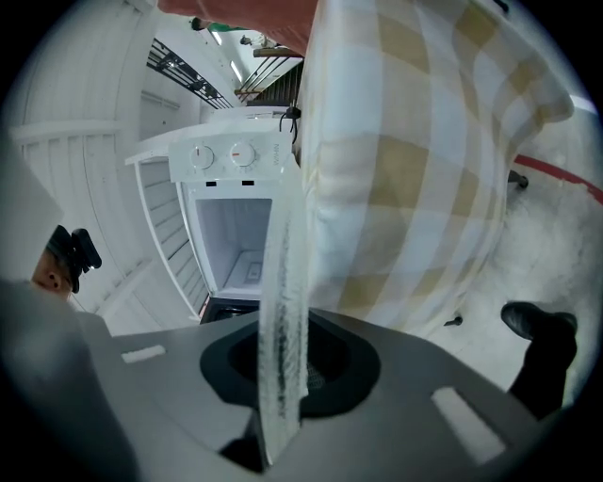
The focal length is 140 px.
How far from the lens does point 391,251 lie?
77 millimetres

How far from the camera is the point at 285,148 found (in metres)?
0.213

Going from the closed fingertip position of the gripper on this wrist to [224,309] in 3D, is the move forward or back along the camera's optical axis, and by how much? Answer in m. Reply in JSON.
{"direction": "forward", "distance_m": 0.243}

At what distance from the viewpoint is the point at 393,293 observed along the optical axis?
0.095m

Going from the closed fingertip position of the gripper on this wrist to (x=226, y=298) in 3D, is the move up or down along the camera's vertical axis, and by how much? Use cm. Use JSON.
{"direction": "down", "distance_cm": 12.7}

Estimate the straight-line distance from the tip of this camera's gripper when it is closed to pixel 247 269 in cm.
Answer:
47.3

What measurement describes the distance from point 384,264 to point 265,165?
0.230m

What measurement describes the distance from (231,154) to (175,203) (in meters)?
1.560

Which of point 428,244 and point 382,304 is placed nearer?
point 428,244

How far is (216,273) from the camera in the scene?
0.368m

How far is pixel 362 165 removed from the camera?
0.185 feet

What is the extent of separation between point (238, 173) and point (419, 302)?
1.027ft

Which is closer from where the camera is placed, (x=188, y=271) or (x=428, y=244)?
(x=428, y=244)

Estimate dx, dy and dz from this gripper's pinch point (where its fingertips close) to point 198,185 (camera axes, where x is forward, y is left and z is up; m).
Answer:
(0.143, 0.203, 0.161)

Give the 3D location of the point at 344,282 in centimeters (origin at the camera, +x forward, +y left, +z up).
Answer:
(8.6, -2.9, -2.9)

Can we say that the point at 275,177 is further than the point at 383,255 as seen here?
Yes

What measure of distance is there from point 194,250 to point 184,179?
0.178m

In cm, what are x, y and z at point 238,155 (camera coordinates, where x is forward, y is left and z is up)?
(20.2, 9.9, 13.4)

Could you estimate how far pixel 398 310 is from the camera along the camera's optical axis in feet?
0.357

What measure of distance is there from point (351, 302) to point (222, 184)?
29.4 centimetres

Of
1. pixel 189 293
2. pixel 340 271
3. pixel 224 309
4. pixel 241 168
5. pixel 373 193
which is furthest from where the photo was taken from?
pixel 189 293

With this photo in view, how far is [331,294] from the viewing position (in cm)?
9.1

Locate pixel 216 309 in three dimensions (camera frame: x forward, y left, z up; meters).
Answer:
(0.343, 0.234, -0.200)

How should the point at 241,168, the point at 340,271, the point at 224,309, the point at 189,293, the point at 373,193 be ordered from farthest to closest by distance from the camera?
1. the point at 189,293
2. the point at 224,309
3. the point at 241,168
4. the point at 340,271
5. the point at 373,193

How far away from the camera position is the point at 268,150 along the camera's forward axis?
21.1cm

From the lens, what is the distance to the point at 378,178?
0.059 metres

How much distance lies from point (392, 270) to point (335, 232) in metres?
0.052
